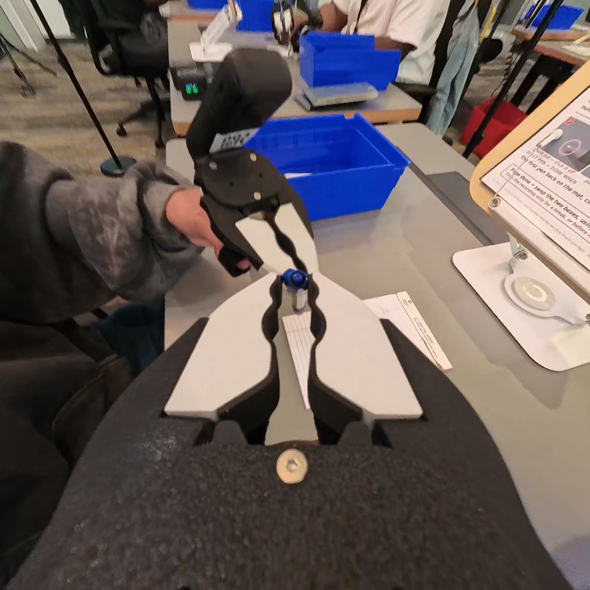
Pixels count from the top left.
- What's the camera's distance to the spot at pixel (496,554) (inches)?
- 1.5 in
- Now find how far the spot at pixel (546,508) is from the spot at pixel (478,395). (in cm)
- 11.2 cm
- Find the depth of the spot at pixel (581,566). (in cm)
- 23.0 cm
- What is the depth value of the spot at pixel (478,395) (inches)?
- 12.4 in
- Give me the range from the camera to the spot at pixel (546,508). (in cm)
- 25.3 cm
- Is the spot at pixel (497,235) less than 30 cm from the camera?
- No
